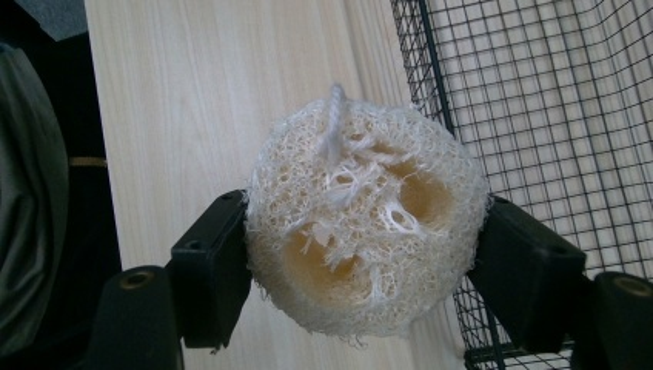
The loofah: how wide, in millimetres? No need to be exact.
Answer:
52 mm
